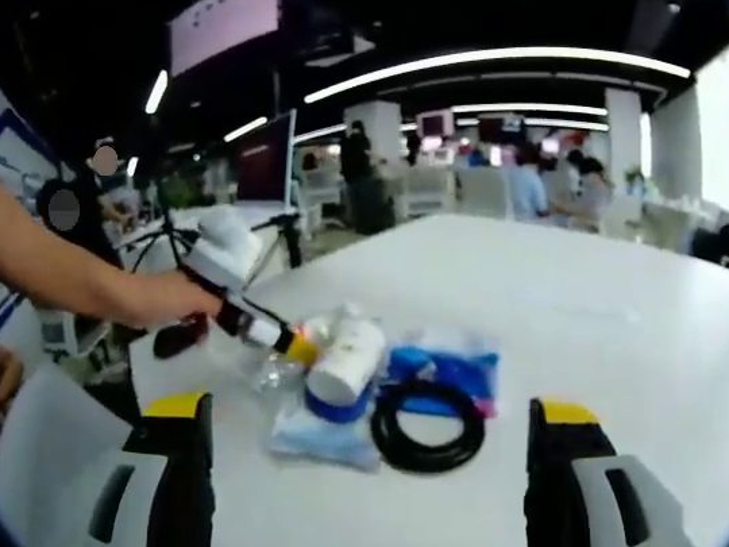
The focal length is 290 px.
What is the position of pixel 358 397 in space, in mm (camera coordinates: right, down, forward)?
(-6, 132, 284)

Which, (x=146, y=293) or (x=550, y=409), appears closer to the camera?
(x=550, y=409)

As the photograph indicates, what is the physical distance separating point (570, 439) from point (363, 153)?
358.6 centimetres

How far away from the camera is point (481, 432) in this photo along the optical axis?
22.1cm

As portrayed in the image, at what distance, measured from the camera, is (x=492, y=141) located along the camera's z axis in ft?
9.431

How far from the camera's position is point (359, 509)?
17.3 cm

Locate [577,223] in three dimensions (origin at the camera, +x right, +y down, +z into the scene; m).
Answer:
(1.597, -0.376, 1.696)

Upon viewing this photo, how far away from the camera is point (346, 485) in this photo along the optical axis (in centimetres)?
19.7

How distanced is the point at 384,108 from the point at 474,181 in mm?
3467

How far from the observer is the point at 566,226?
1754 mm

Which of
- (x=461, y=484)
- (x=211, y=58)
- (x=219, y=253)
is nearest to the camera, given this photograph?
(x=461, y=484)

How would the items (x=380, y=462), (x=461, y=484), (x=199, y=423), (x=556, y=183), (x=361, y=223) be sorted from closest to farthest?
(x=199, y=423) → (x=461, y=484) → (x=380, y=462) → (x=556, y=183) → (x=361, y=223)

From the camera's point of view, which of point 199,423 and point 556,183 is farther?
point 556,183

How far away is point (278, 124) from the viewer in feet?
2.039

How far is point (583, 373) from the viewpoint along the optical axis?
0.264m

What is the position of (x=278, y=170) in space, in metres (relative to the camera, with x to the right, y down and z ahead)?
(-0.207, -0.248, 0.641)

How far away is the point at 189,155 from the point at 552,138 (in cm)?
667.9

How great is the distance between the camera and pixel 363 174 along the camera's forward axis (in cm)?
333.6

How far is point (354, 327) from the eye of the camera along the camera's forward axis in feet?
0.996

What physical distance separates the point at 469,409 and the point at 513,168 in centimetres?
202.5

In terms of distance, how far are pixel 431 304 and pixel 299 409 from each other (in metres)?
0.289

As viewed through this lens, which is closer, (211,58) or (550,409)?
(550,409)

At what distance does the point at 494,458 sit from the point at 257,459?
0.224 meters
